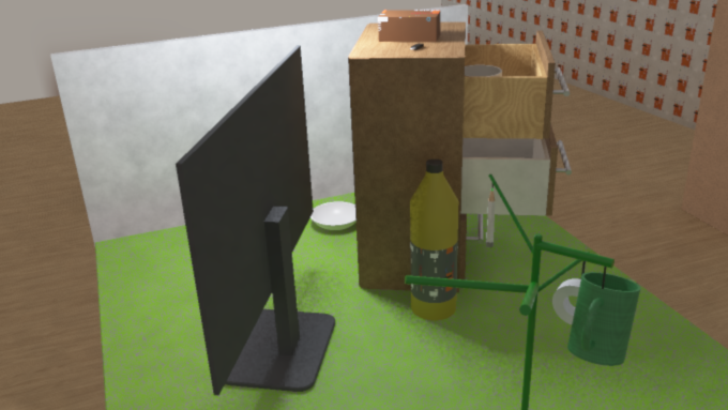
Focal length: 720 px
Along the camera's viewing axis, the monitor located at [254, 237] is 1.1 metres out.
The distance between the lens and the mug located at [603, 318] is 0.9 metres.
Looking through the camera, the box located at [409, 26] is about 1.3 metres away.
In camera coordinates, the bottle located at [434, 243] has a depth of 1.3 metres.
